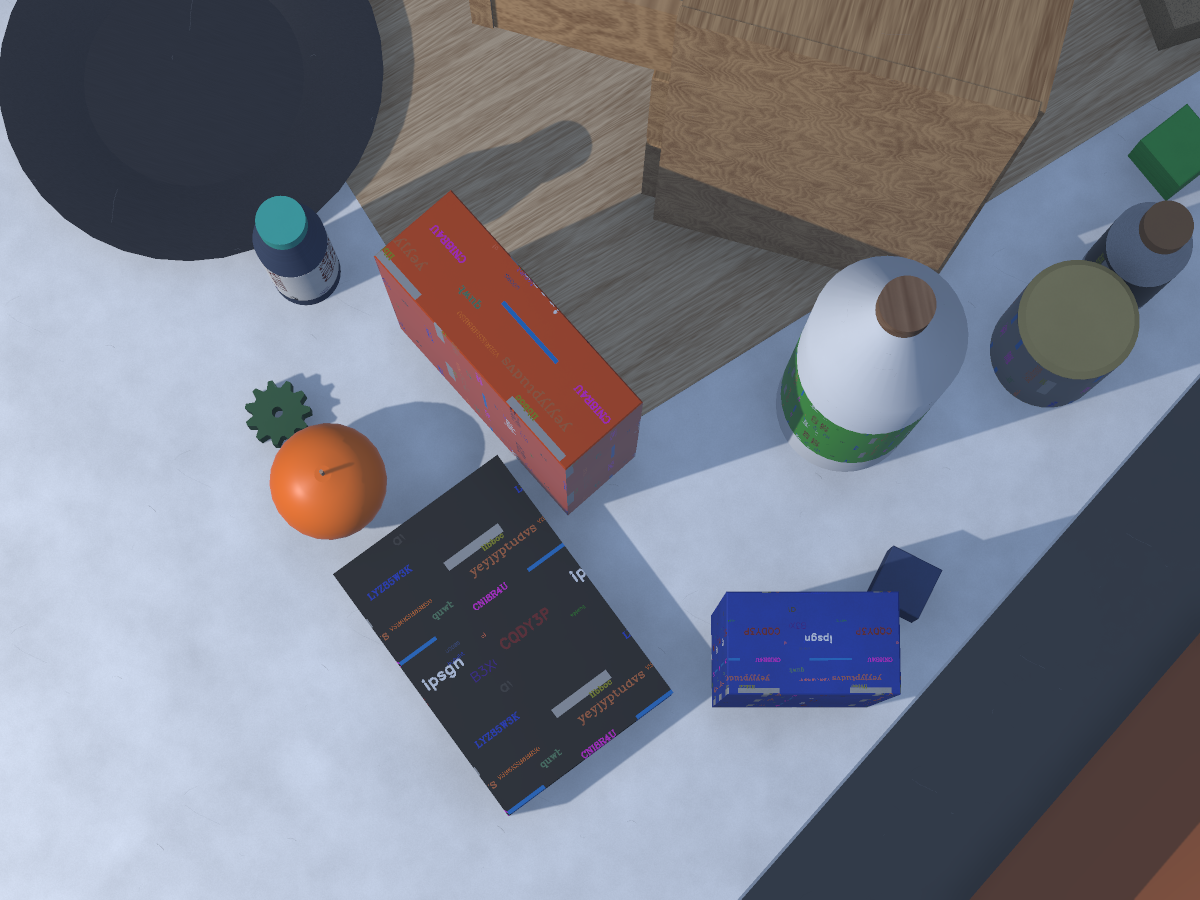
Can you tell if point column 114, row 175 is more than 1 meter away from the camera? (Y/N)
Y
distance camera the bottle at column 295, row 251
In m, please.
About 1.45 meters
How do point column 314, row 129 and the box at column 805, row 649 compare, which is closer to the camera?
The box at column 805, row 649
